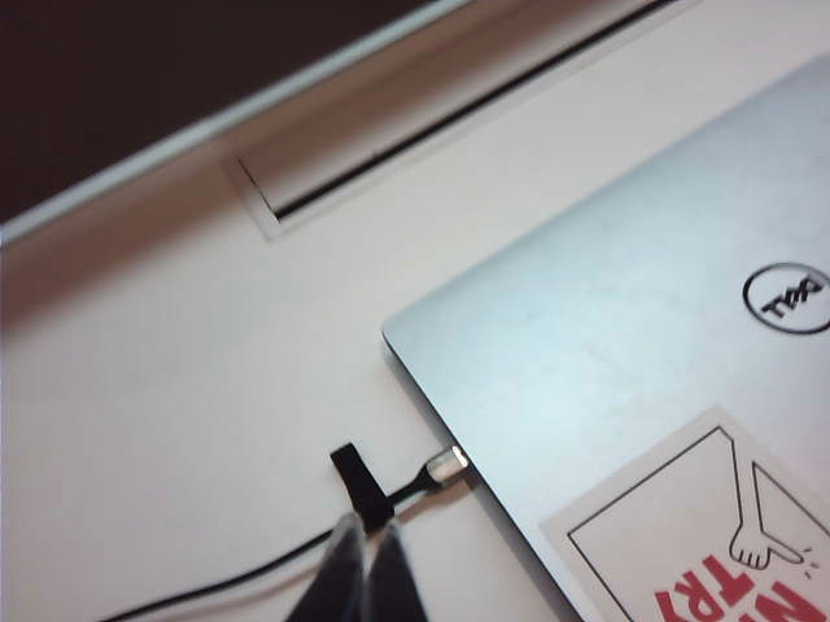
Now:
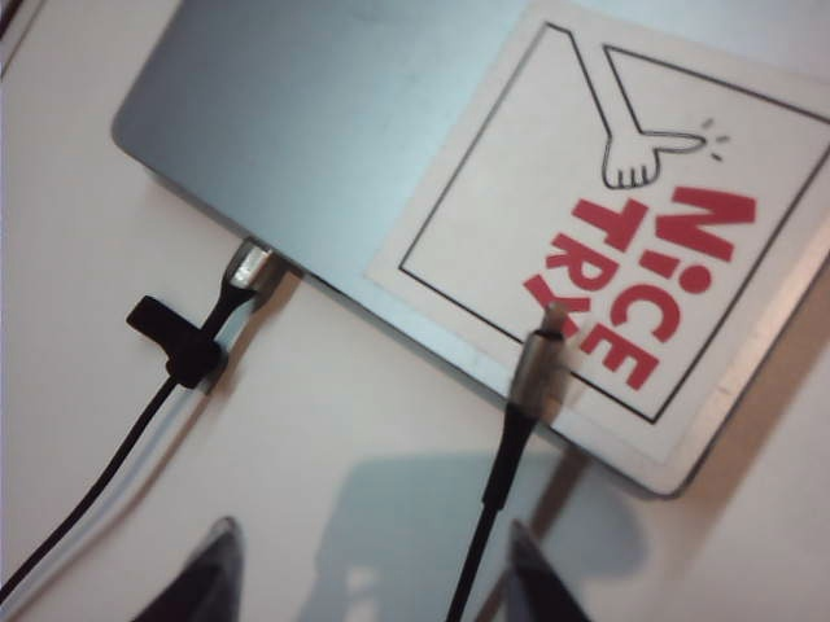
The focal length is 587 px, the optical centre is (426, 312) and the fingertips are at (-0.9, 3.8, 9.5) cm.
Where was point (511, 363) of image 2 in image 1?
out of view
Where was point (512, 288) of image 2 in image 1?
[646, 592]
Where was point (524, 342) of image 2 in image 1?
out of view
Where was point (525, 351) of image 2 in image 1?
out of view
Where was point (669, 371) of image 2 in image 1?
out of view
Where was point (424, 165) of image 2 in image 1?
[608, 472]
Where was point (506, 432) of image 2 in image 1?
out of view
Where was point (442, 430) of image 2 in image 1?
out of view
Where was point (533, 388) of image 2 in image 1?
out of view
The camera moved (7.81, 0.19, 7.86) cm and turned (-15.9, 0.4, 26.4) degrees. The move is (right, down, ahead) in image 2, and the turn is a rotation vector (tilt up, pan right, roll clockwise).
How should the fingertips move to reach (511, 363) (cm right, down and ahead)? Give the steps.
Same point in image 1: out of view, so can't triangulate
Estimated depth ~ 14.4 cm
Right of the camera = (x - centre x) * depth / focal length = (511 - 426) * 14.4 / 587 = 2.1 cm
Down from the camera = (y - centre y) * depth / focal length = (363 - 312) * 14.4 / 587 = 1.3 cm
From the fingertips = (right, down, depth) - fingertips = (2.1, 1.3, 14.4) - (-0.9, 3.8, 9.5) = (3.0, -2.5, 4.9) cm
Between the fingers? no
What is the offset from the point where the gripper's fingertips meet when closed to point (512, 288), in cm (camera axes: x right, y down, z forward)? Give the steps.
Same point in image 1: (646, 592)
Lens distortion: small
Without the rotation = (646, 592) rotated by (15.9, -0.4, -26.4) degrees = (687, 302)
Disparity in x = 687 - 512 = 175 px
Pixels from centre = 687 - 426 = 261 px
Depth = (focal length * move right - pixels from centre * move ahead) / disparity = (587 * 7.81 - 261 * 7.86) / 175 = (4584.47 - 2051.46) / 175 = 2533.01 / 175 = 14.5 cm
Right of the camera = (x - centre x) * depth / focal length = (512 - 426) * 14.5 / 587 = 2.1 cm
Down from the camera = (y - centre y) * depth / focal length = (288 - 312) * 14.5 / 587 = -0.6 cm
From the fingertips = (right, down, depth) - fingertips = (2.1, -0.6, 14.5) - (-0.9, 3.8, 9.5) = (3.0, -4.4, 5.0) cm
Between the fingers? no
